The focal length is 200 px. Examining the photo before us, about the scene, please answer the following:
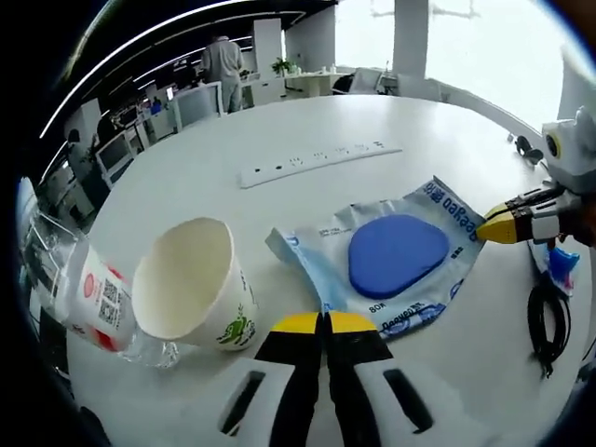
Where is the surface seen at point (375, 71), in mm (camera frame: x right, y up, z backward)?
(673, 1814, -1651)

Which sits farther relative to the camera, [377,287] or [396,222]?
[396,222]

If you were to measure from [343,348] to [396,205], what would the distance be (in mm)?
172

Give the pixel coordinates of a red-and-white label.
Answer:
[88,298]

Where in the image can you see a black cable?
(548,320)

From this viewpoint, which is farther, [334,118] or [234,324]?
[334,118]

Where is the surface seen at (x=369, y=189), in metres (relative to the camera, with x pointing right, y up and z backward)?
(0.068, 0.051, -0.246)

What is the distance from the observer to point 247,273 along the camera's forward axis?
0.555ft

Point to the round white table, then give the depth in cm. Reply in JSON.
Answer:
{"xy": [279, 130], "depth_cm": 41.7}

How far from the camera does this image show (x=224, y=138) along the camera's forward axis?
0.42m

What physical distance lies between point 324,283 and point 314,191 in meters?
0.14

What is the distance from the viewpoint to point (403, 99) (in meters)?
0.81

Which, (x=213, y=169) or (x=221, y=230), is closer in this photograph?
(x=221, y=230)

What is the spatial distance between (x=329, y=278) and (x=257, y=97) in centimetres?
291.7

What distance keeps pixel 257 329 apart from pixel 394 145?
1.243 feet

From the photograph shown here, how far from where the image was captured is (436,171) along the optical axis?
28.3 centimetres

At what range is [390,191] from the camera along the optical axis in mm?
244

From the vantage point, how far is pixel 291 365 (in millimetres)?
63

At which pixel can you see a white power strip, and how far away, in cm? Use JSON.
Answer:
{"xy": [316, 162], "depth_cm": 29.8}

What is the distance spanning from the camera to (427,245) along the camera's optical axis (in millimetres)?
165

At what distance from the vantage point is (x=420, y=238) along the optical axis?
0.17 m
